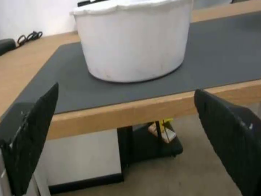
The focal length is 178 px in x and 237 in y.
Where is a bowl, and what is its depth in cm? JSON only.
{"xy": [136, 33], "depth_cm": 25.8}
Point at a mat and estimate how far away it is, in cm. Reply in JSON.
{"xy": [228, 50], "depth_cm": 36.2}
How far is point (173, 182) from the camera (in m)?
1.14
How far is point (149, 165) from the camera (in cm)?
126.2
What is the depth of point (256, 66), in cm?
28.9
